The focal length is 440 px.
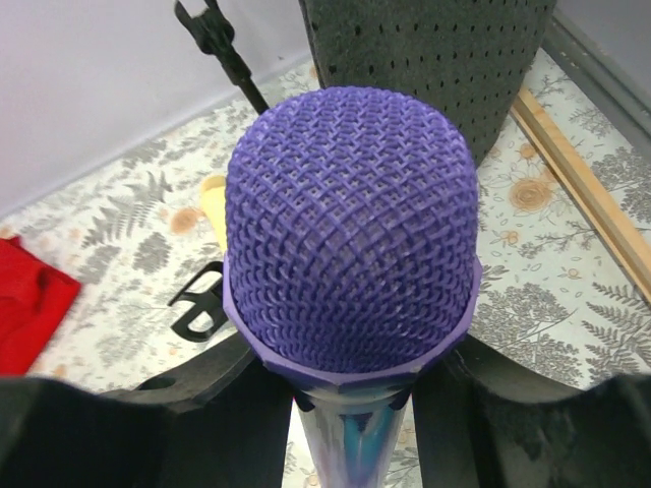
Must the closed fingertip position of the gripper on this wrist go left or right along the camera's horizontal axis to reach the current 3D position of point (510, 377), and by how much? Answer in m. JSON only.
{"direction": "right", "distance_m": 0.023}

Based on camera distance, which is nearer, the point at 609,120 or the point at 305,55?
the point at 609,120

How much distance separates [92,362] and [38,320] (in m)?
0.11

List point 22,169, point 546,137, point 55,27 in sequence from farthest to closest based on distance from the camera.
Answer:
point 22,169 > point 55,27 > point 546,137

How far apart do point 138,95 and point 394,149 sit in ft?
2.30

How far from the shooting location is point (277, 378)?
10.2 cm

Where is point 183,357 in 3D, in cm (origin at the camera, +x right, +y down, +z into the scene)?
(-15.8, 12.7, 50.0)

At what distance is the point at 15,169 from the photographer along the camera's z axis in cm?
71.0

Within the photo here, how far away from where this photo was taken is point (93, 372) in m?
0.54

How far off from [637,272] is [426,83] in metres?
0.24

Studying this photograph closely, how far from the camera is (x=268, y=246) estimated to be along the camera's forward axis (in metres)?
0.06

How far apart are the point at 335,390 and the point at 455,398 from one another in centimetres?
2.0

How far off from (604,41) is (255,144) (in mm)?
590

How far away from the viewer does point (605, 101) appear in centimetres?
47.4

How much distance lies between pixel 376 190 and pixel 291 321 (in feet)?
0.08

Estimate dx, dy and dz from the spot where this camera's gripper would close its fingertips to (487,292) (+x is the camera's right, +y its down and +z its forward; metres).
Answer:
(0.145, 0.026, 0.259)

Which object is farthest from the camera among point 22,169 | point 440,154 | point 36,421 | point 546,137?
point 22,169

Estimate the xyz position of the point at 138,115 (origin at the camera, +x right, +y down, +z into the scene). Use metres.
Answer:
(-0.284, -0.197, 0.693)

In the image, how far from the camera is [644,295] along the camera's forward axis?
1.160 feet

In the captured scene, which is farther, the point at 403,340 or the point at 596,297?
the point at 596,297

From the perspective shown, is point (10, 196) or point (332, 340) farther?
point (10, 196)

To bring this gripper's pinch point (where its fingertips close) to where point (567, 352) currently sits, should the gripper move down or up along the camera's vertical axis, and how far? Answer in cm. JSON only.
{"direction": "down", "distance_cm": 7.3}

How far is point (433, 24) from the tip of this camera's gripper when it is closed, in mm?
203

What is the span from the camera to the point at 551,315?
378 millimetres

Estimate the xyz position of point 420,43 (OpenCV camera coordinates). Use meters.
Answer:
(0.059, -0.123, 0.267)

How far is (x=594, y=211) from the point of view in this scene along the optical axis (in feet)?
1.26

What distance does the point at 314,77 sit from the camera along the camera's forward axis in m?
0.64
